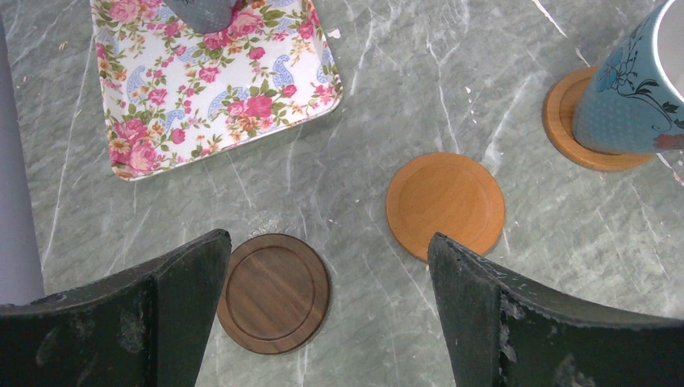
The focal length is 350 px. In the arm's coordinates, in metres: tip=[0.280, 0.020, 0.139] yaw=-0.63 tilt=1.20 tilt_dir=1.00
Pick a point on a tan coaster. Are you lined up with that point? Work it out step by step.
Tan coaster: at (445, 197)
Where the gripper would land, going straight down: (354, 268)
Error right in the picture ≈ 0.071 m
Error up in the picture ≈ 0.053 m
Picture right, in the arm's axes = (cos(yaw), sin(yaw)) = (cos(-0.63), sin(-0.63)) = (0.808, -0.589)
Picture up, in the arm's axes = (-sin(yaw), cos(yaw)) = (0.589, 0.808)
Move = error right × picture right + error up × picture up = 0.071 × (0.808, -0.589) + 0.053 × (0.589, 0.808) = (0.089, 0.001) m
Target = tip + move = (0.280, 0.020) + (0.089, 0.001) = (0.369, 0.021) m
Length of the move = √(0.089² + 0.001²) = 0.089 m
Lined up (within 0.02 m)? 0.089 ≥ 0.02, so no
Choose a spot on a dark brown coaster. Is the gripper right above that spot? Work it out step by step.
Dark brown coaster: at (274, 300)
Where the gripper would land, going straight down: (354, 268)
Error right in the picture ≈ -0.060 m
Error up in the picture ≈ -0.025 m
Picture right, in the arm's axes = (cos(yaw), sin(yaw)) = (cos(-0.63), sin(-0.63)) = (0.808, -0.589)
Picture up, in the arm's axes = (-sin(yaw), cos(yaw)) = (0.589, 0.808)
Move = error right × picture right + error up × picture up = -0.060 × (0.808, -0.589) + (-0.025) × (0.589, 0.808) = (-0.063, 0.015) m
Target = tip + move = (0.280, 0.020) + (-0.063, 0.015) = (0.217, 0.035) m
Length of the move = √((-0.063)² + 0.015²) = 0.065 m
Lined up (within 0.02 m)? 0.065 ≥ 0.02, so no
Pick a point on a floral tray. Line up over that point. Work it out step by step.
Floral tray: at (205, 92)
Where the gripper would land, going straight down: (354, 268)
Error right in the picture ≈ -0.140 m
Error up in the picture ≈ 0.162 m
Picture right, in the arm's axes = (cos(yaw), sin(yaw)) = (cos(-0.63), sin(-0.63)) = (0.808, -0.589)
Picture up, in the arm's axes = (-sin(yaw), cos(yaw)) = (0.589, 0.808)
Move = error right × picture right + error up × picture up = -0.140 × (0.808, -0.589) + 0.162 × (0.589, 0.808) = (-0.018, 0.213) m
Target = tip + move = (0.280, 0.020) + (-0.018, 0.213) = (0.262, 0.233) m
Length of the move = √((-0.018)² + 0.213²) = 0.214 m
Lined up before moving (within 0.02 m)? 0.214 ≥ 0.02, so no
